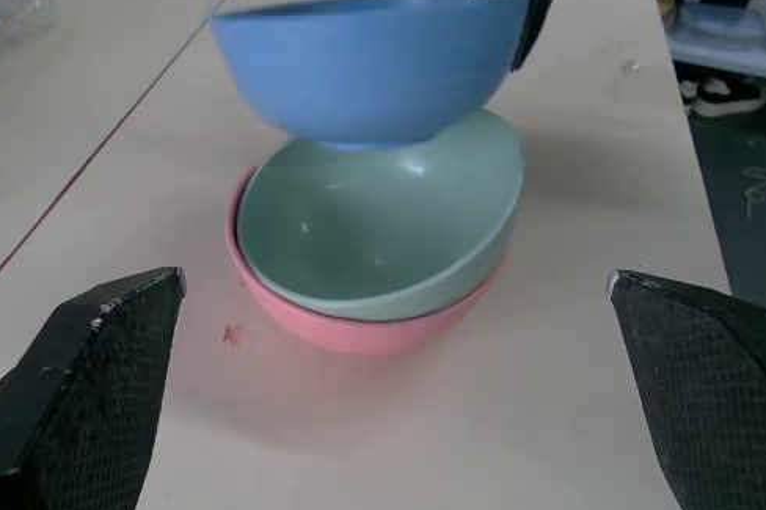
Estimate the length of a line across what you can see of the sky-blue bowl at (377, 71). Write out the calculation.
Physical size ≈ 10.5 cm
Edge pixels: (237, 85), (512, 58)
Apparent size = √((512 - 237)² + (85 - 58)²) = 276 px
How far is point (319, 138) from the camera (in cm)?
24.6
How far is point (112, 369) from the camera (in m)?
0.073
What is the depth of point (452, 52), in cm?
21.1
